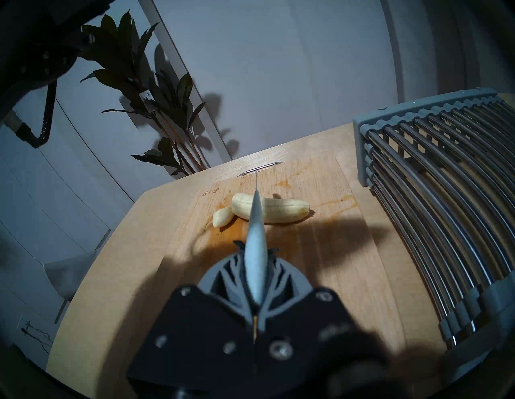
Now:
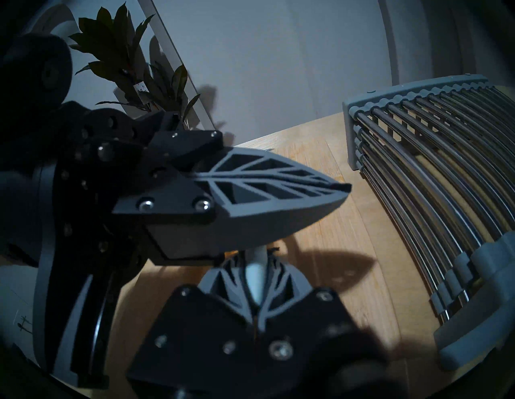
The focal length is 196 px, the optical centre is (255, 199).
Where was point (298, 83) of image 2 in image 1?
[302, 90]
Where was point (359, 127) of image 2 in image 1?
[370, 146]
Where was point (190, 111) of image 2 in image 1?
[195, 119]
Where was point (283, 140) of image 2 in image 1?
[291, 153]
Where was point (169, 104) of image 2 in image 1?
[174, 112]
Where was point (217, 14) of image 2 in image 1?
[222, 22]
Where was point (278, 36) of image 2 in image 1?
[283, 44]
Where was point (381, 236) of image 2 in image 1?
[393, 258]
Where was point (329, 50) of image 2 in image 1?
[333, 57]
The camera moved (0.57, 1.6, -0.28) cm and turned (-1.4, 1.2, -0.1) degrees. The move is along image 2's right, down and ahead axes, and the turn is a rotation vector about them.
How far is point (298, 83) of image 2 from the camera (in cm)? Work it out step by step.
In image 1: (302, 90)
Lens distortion: too large to triangulate
Depth ~ 132.0 cm
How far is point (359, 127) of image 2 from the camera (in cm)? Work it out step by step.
In image 1: (370, 146)
Lens distortion: too large to triangulate
Depth ~ 19.4 cm
